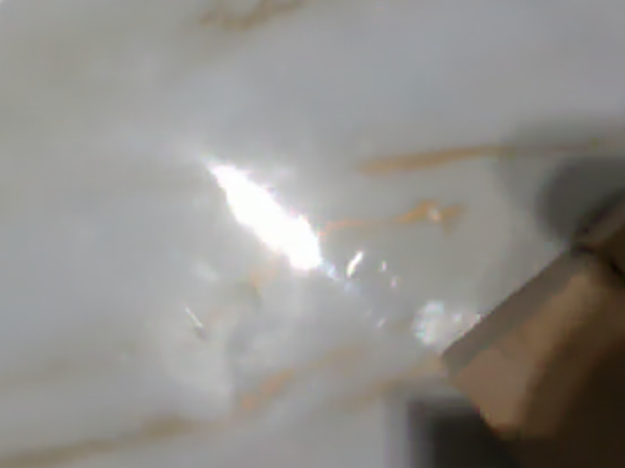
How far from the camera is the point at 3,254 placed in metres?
0.312

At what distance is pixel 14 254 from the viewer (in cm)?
31.2

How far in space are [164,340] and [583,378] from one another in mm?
126

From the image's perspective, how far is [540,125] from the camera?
29.8 centimetres

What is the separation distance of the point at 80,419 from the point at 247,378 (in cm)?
5.1

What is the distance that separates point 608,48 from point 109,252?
15.8cm

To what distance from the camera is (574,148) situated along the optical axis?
29.8 centimetres

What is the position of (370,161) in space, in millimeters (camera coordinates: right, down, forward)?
(17, -21, 303)

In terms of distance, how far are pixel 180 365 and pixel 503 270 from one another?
0.100 m

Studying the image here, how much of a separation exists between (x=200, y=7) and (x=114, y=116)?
4.0 cm

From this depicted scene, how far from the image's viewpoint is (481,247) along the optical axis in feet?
0.987

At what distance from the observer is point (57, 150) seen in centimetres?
31.0

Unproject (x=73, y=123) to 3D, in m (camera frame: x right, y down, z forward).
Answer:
(-0.069, -0.032, 0.310)

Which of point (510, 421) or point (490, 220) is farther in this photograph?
point (490, 220)

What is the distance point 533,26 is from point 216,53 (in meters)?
0.093

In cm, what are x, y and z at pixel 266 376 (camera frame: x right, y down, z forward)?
(-1.4, 4.3, 30.7)

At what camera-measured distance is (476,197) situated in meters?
0.301

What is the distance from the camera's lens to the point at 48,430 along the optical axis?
31.2 cm

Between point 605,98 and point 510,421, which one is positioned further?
point 605,98

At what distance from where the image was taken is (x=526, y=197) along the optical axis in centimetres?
29.9
